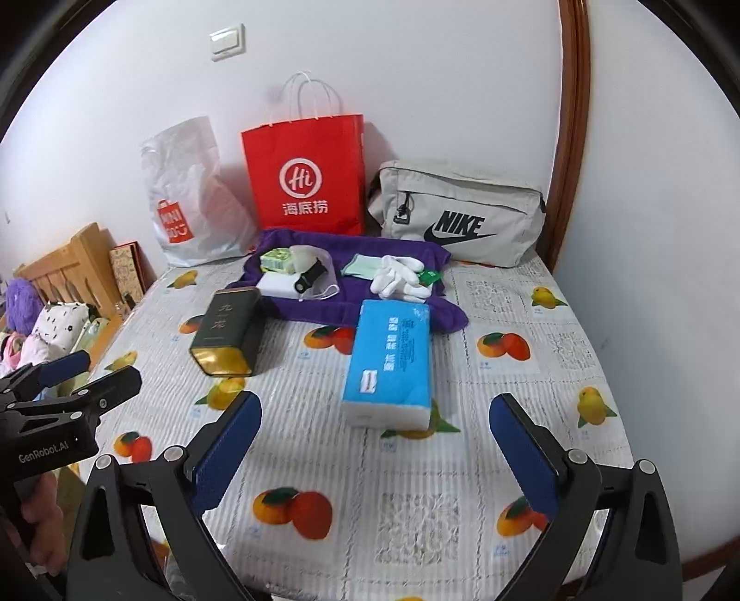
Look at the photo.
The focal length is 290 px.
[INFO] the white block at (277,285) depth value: 43.9 cm.
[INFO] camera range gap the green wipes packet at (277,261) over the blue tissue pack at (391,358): 15.7 cm.
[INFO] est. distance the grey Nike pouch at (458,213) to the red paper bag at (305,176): 30.5 cm.
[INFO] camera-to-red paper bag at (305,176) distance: 49.9 cm.
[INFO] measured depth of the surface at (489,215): 49.3 cm.
